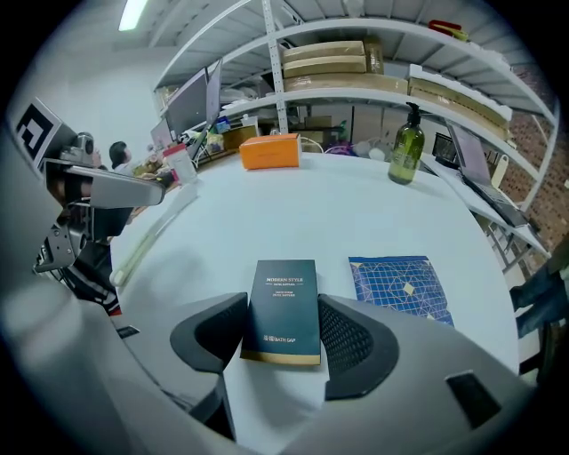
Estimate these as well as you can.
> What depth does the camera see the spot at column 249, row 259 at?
14.3 centimetres
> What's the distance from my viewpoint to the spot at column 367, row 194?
20.7 centimetres
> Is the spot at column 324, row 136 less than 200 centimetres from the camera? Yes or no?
Yes
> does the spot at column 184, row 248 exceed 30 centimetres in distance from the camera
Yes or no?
No
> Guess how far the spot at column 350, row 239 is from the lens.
14.4 centimetres
